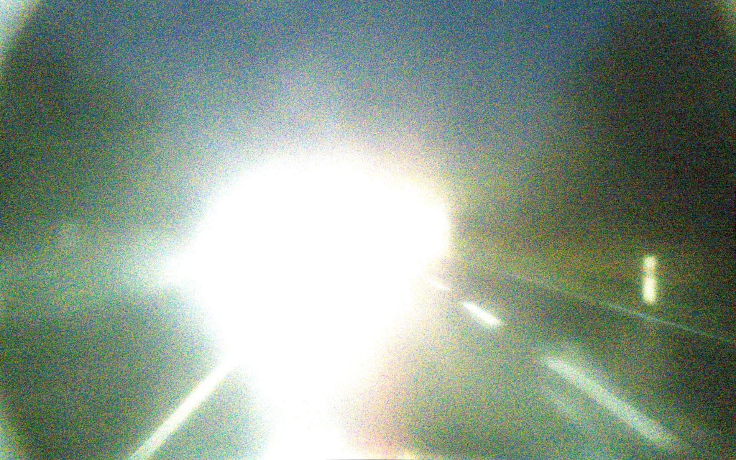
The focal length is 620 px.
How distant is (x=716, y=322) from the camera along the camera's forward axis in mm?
9777

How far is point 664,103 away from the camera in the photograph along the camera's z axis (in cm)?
2345

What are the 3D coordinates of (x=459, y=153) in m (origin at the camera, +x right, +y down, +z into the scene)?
(7.87, -6.32, 56.79)

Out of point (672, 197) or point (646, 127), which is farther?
point (646, 127)

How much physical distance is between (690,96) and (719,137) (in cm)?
326

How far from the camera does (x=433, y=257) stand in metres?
57.3

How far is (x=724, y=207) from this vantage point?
1959 cm

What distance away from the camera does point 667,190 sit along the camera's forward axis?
72.2 ft

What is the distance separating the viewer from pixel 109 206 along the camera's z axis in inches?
1449

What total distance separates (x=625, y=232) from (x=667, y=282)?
8.83 metres

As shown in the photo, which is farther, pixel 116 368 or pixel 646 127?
pixel 646 127

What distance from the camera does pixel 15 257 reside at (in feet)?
48.0

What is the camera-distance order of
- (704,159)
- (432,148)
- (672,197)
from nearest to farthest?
(704,159)
(672,197)
(432,148)

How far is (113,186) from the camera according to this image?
34.0m

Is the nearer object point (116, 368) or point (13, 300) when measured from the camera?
point (116, 368)

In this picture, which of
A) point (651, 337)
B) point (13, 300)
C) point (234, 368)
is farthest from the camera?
point (13, 300)

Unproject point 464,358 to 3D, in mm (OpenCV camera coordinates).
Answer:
(1086, 1508, 7420)

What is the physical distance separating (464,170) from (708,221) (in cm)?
3705

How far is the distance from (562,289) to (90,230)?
87.5 ft

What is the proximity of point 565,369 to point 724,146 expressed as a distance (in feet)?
50.9

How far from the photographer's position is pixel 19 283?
1460 cm

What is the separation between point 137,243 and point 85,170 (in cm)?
516

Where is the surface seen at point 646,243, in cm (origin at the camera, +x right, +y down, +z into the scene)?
(1051, 62, 2386)
